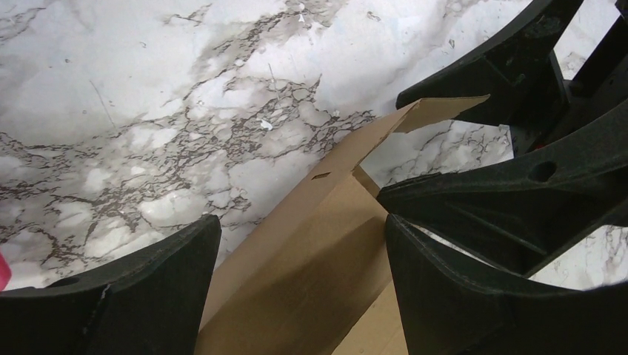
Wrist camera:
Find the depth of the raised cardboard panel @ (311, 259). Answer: around 141 millimeters
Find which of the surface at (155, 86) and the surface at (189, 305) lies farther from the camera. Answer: the surface at (155, 86)
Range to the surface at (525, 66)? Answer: around 184 millimeters
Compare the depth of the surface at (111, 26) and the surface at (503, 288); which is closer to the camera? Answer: the surface at (503, 288)
